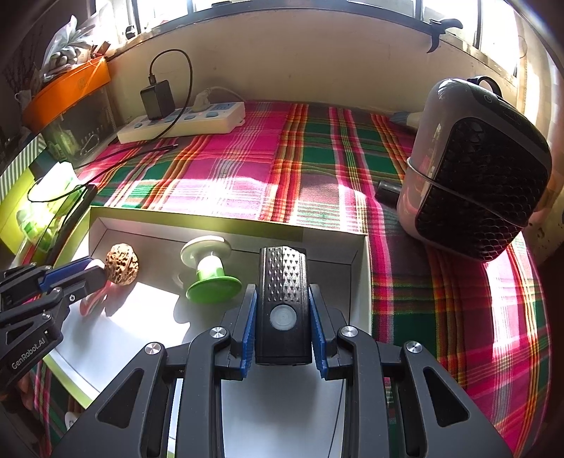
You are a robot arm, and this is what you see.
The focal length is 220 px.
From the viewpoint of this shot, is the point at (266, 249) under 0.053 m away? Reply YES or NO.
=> NO
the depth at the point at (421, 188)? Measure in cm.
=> 12.3 cm
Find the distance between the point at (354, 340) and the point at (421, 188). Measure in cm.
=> 11.2 cm
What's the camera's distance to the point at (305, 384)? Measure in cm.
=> 10.1 cm
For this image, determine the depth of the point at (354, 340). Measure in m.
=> 0.071 m
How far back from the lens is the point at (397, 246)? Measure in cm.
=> 15.6 cm
